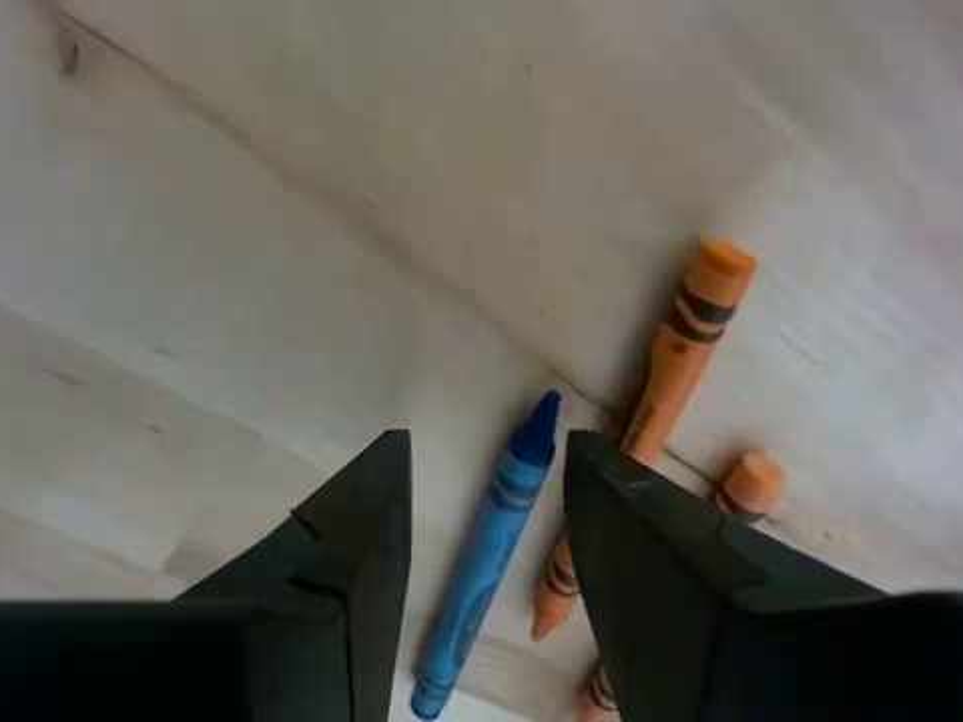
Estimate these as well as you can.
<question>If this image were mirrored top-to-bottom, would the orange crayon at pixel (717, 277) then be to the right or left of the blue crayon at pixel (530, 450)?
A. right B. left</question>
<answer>A</answer>
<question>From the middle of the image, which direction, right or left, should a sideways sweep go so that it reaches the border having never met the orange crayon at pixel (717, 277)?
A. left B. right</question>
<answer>A</answer>
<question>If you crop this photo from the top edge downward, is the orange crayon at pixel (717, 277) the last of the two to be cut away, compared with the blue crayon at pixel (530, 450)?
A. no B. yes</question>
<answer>A</answer>
